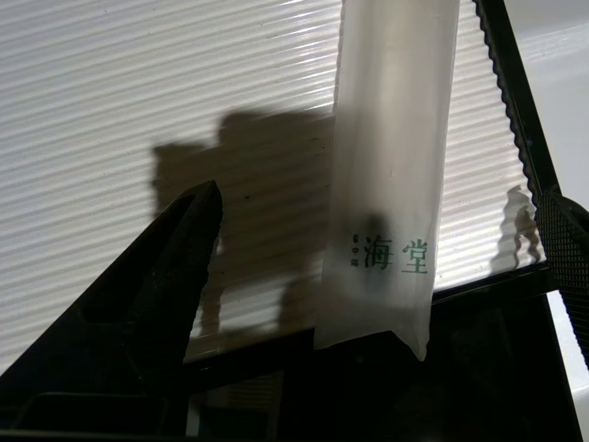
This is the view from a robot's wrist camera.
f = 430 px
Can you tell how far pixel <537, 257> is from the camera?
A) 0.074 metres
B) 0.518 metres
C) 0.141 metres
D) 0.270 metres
C)
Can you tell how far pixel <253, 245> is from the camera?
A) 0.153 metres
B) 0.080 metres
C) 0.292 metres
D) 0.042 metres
A)
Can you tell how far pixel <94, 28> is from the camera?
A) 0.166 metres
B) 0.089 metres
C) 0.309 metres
A)
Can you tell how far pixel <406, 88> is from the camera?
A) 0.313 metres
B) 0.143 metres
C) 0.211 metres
B)
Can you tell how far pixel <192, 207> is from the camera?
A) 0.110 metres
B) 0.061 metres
A)
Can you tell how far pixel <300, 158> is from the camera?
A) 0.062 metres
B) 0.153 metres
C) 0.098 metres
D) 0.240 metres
B)
